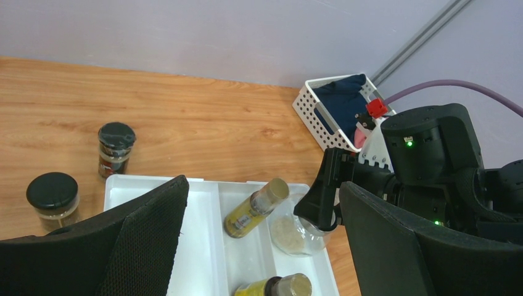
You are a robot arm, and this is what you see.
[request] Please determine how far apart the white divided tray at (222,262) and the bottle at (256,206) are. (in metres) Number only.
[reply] 0.112
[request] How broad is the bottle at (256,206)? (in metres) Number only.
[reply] 0.035
